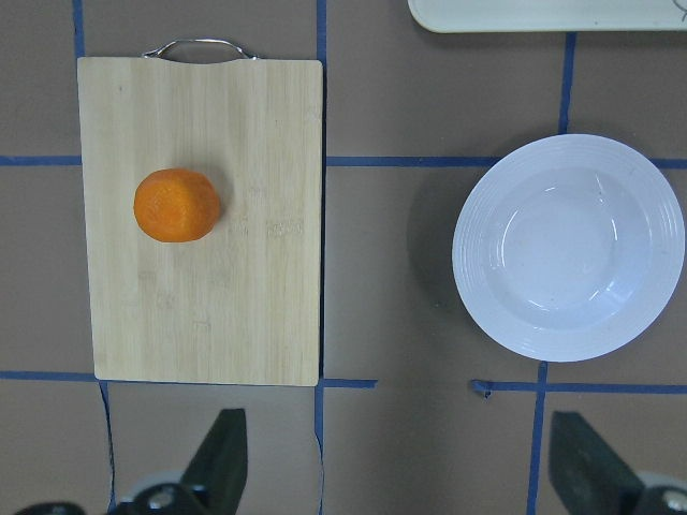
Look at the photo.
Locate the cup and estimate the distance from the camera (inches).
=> I can't spot any cup.
Distance of the spot at (24, 494) from the lens? Reply in plain English.
=> It's 22.9 in away.
In terms of distance to the camera, which is greater: the spot at (177, 317) or the orange? Reply in plain English.
=> I'd go with the spot at (177, 317).
